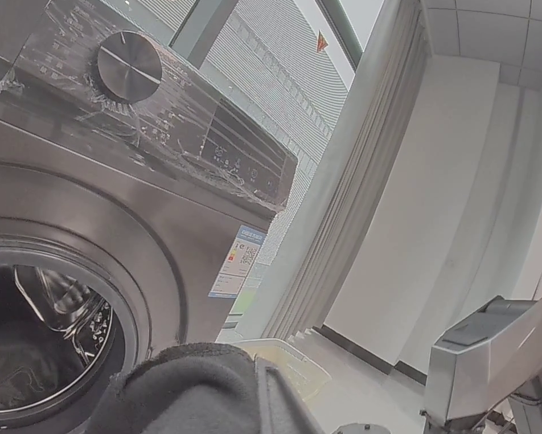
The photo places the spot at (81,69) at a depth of one hundred eighty millimetres.
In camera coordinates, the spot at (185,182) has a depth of two hundred ninety-five millimetres.
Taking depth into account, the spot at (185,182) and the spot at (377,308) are two thousand four hundred twenty-three millimetres apart.
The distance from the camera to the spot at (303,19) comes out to one thousand four hundred thirty-four millimetres.
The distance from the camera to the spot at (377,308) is two thousand three hundred sixty-three millimetres.
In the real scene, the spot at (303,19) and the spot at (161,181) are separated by one thousand five hundred ninety-two millimetres, point to point.
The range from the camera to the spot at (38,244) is two hundred ten millimetres.
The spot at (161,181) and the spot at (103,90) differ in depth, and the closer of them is the spot at (103,90).
